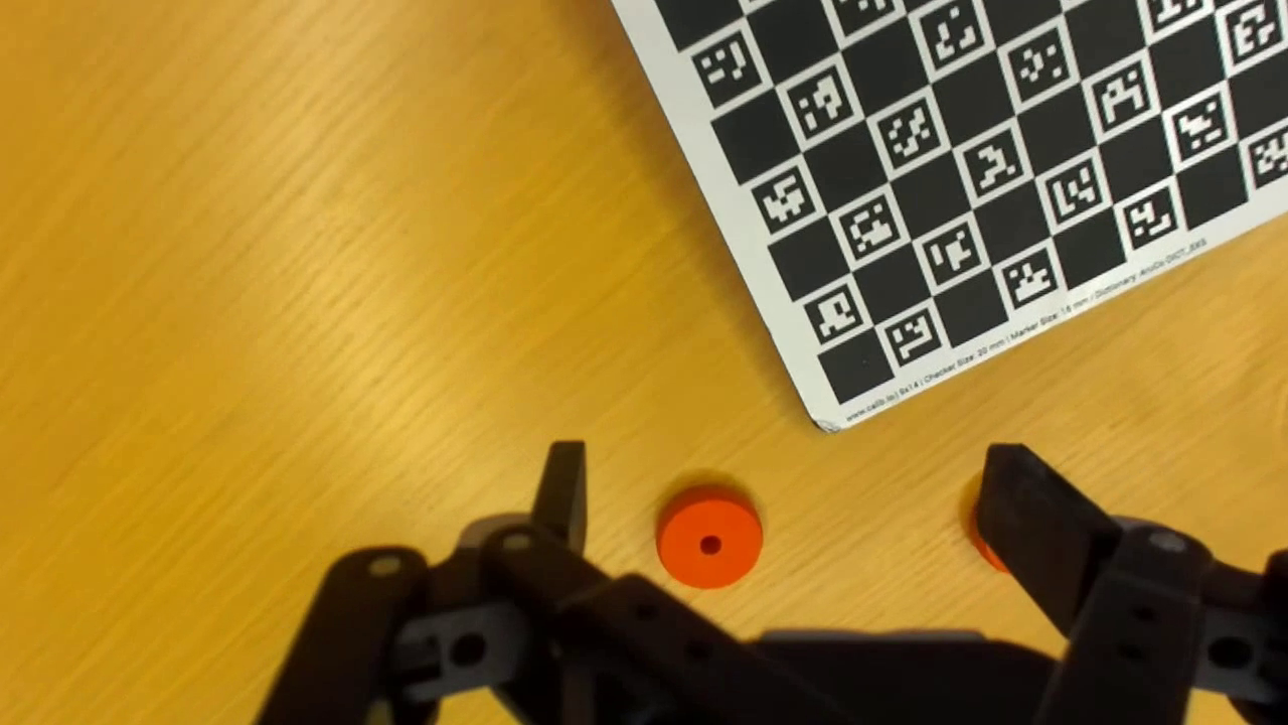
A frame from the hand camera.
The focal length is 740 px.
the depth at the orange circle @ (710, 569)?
0.254 m

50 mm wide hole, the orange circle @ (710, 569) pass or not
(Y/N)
Y

